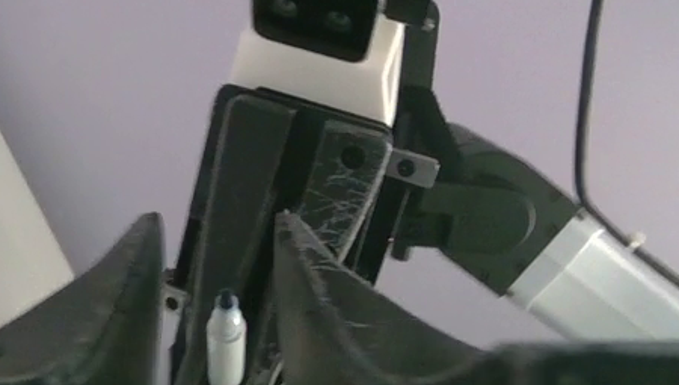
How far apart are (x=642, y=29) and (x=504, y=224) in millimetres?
550

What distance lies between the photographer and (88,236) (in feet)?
2.380

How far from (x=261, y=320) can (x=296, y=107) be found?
6.7 cm

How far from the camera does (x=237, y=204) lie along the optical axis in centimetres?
20.1

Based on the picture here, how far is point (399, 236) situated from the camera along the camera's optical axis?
11.42 inches

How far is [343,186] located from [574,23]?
630 millimetres

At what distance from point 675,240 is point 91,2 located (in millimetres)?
700

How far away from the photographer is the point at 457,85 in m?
0.747

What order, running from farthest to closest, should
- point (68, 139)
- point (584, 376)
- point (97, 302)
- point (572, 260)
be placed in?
point (68, 139), point (572, 260), point (97, 302), point (584, 376)

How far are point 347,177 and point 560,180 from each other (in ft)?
1.953

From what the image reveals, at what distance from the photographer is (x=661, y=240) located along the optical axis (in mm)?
756

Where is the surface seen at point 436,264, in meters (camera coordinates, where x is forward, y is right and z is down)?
(0.740, 0.101, 0.078)

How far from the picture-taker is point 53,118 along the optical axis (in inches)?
28.52

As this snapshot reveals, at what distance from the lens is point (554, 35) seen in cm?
75.1

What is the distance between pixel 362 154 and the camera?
20.4 cm

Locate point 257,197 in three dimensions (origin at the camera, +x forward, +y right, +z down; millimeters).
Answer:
(202, -26, 1)

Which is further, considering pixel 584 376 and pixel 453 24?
pixel 453 24

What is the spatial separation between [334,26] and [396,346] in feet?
0.486

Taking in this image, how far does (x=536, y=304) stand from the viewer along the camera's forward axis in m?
0.333

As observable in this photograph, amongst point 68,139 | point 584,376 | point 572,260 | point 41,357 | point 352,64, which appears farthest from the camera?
point 68,139

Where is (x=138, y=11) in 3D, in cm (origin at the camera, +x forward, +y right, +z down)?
(72.9, -23.8, -21.4)

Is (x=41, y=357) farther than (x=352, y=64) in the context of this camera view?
No
